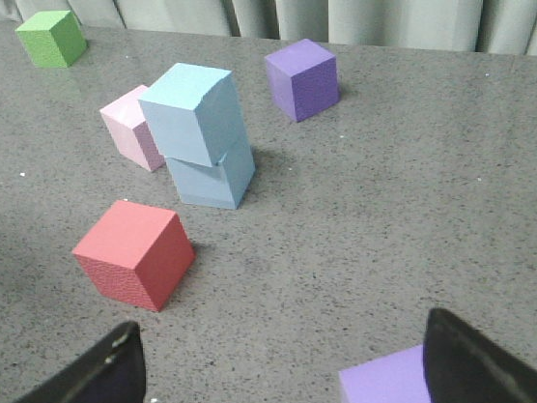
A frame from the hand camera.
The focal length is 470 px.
Lining the jaws up with the purple cube at x=302, y=74 requires a translation of 2 centimetres right and 4 centimetres up.
From the lens, the purple cube at x=302, y=74 is about 52 centimetres away.
With respect to the fingers, the red cube at x=137, y=253 is located on the left.
